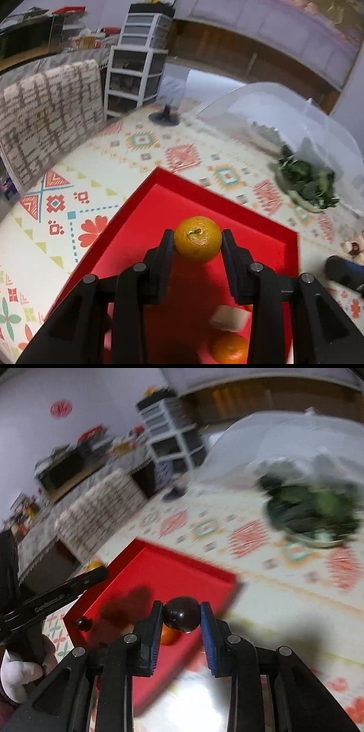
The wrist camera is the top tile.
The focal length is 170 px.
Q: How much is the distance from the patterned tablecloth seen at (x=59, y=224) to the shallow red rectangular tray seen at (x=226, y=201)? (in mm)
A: approx. 222 millimetres
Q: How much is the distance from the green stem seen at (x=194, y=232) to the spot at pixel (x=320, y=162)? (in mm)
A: approx. 457 millimetres
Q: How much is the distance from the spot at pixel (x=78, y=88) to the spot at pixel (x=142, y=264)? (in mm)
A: approx. 548 millimetres
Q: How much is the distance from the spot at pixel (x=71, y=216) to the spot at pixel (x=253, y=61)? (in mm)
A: approx. 1528 millimetres
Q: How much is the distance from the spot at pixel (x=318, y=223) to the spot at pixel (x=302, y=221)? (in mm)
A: approx. 60 millimetres
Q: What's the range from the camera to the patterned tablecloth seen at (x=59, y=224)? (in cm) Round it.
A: approx. 17 centimetres
